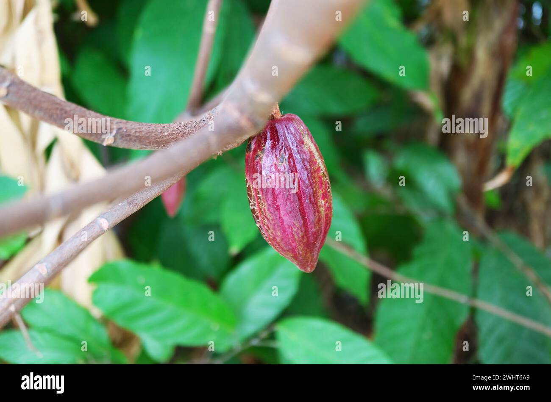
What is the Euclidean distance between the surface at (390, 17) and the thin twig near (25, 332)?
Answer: 778 mm
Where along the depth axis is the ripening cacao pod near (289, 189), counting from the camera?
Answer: 608 mm
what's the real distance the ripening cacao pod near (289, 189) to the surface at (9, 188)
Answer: 524 mm
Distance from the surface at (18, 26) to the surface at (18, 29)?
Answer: 16 mm
